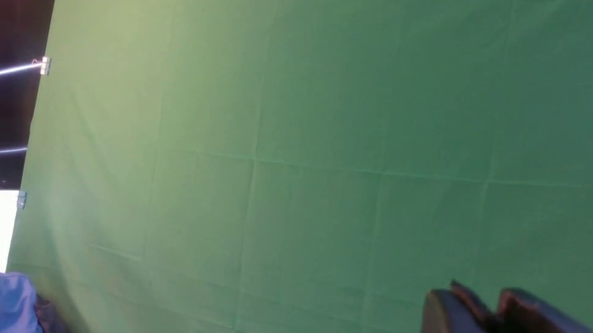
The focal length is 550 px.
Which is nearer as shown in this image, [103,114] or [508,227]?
[508,227]

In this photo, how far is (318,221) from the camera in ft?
2.308

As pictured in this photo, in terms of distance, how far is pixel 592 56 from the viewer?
57.6cm

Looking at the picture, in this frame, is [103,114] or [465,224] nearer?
[465,224]

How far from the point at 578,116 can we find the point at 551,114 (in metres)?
0.025

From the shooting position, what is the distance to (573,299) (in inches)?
22.31

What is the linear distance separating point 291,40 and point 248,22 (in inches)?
2.94

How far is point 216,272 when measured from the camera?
2.519 feet

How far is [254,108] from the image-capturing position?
75.5cm

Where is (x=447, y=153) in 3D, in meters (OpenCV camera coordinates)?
(0.170, -0.015, 0.634)

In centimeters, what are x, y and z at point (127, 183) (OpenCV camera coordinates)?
(-26.1, 2.6, 84.7)

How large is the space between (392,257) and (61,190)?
1.880 ft

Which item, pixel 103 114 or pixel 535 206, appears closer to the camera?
pixel 535 206

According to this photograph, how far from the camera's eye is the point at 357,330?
67.3cm

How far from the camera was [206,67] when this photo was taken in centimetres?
79.4

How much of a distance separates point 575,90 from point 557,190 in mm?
104

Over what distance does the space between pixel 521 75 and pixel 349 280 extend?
0.997 ft

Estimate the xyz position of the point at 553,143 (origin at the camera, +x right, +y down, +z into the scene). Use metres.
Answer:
(0.265, -0.023, 0.586)

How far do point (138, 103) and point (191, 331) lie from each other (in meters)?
0.354

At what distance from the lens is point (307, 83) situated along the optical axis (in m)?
0.720

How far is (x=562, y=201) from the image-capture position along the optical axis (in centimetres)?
57.8
